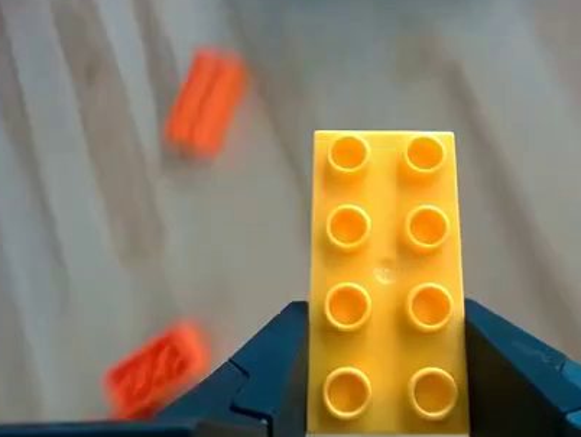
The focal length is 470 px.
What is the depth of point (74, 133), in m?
0.346
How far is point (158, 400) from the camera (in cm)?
28.6
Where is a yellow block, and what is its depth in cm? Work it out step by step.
Pixel: (386, 342)
Edges: (388, 132), (388, 433)
Size in the image = 433 - 132 = 301 px
True size ≈ 5.9 cm
Distance from the camera = focal length · true size / size in the image = 470 · 5.9 / 301 = 9.2 cm
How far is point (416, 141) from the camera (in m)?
0.098
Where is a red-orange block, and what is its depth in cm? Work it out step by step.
Pixel: (162, 371)
Edges: (112, 405), (203, 341)
Size in the image = √((203 - 112)² + (405 - 341)²) = 111 px
True size ≈ 6.8 cm
Distance from the camera = focal length · true size / size in the image = 470 · 6.8 / 111 = 28.8 cm
